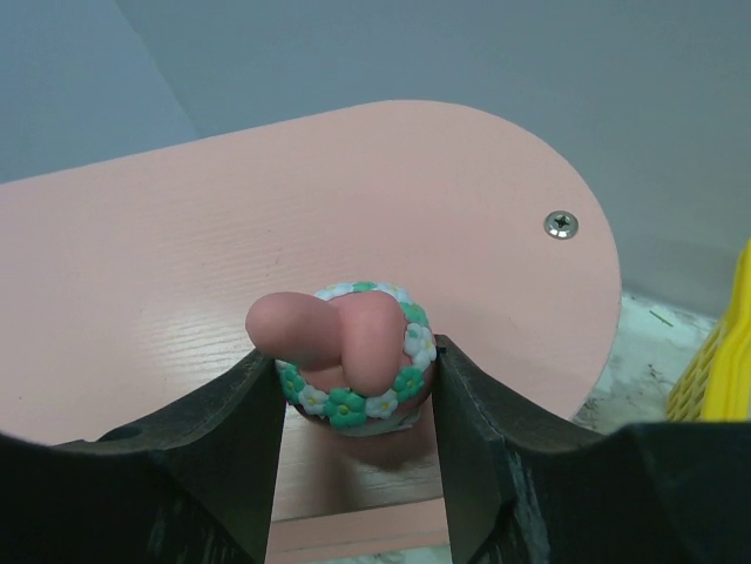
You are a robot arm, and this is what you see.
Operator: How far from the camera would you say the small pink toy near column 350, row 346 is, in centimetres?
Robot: 10.7
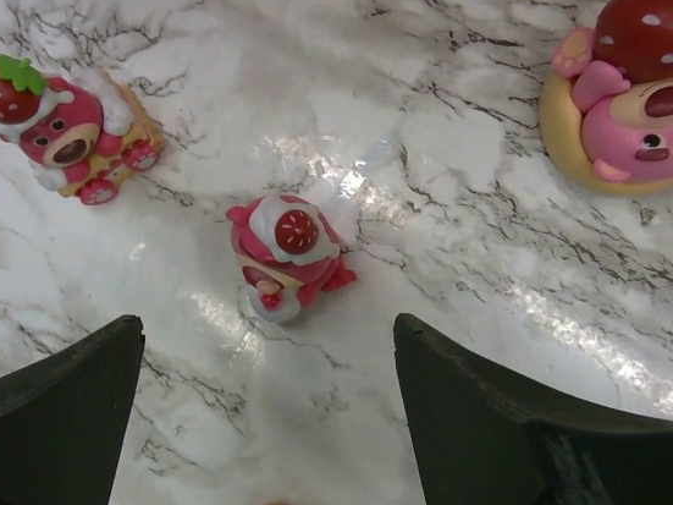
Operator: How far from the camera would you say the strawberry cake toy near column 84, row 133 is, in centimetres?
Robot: 19.0
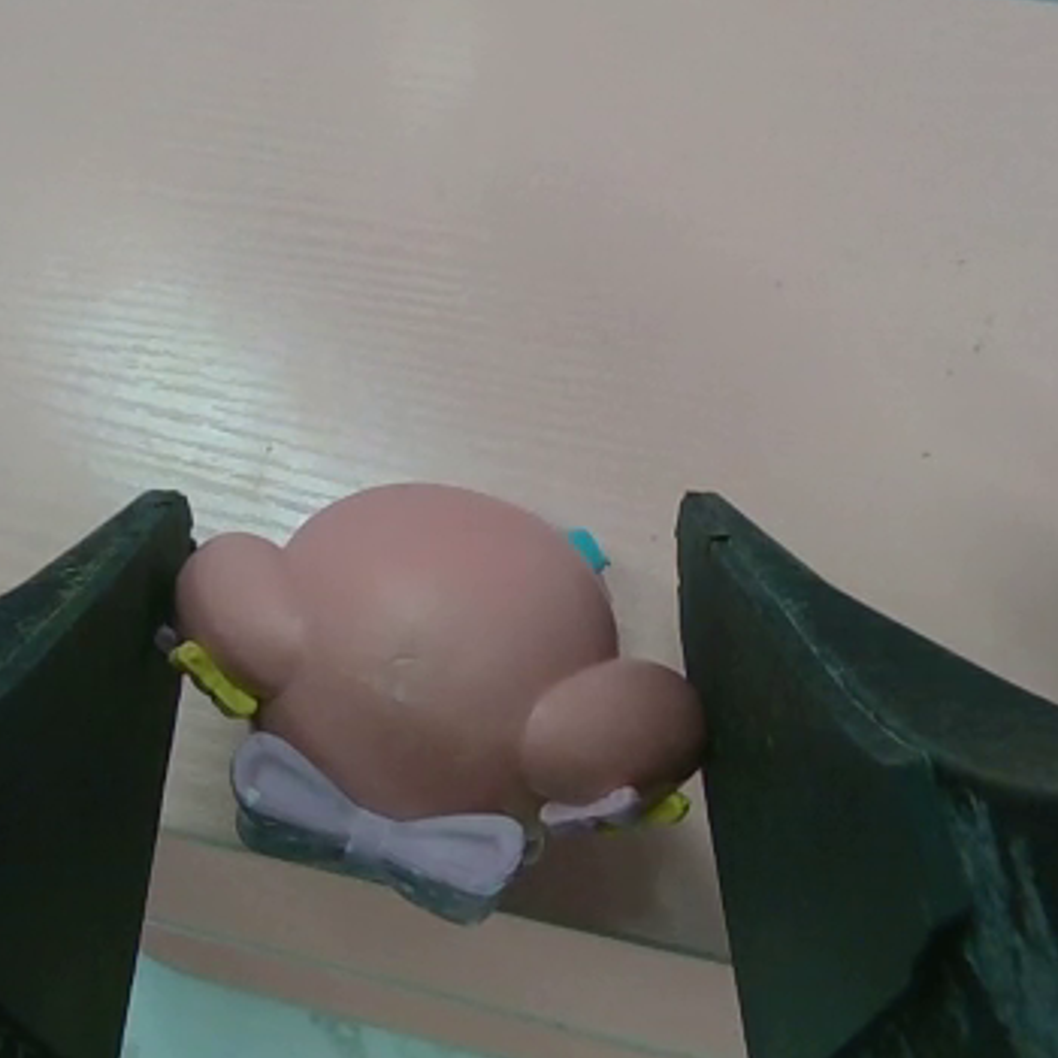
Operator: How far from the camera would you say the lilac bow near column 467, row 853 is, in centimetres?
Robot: 11.7
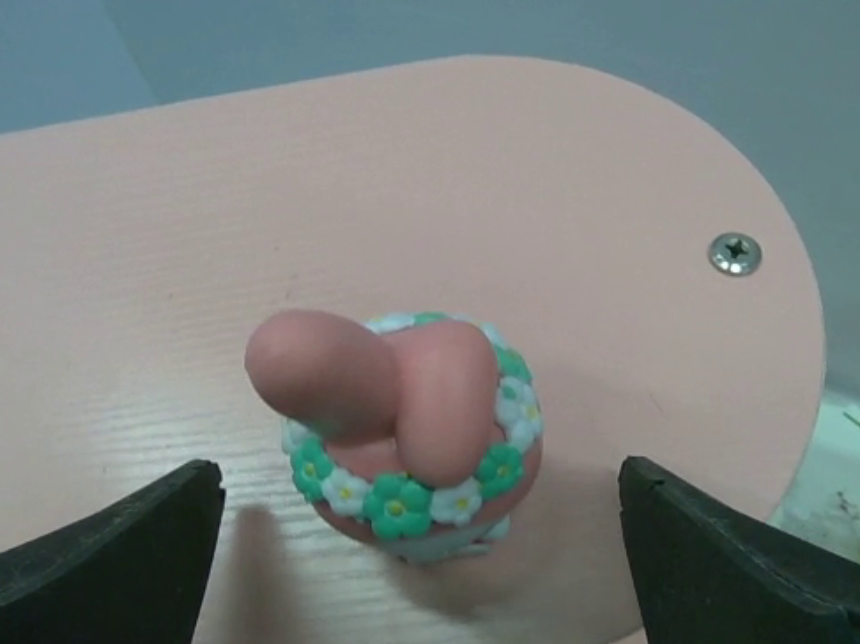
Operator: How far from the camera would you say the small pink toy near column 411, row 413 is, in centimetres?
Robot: 10.2
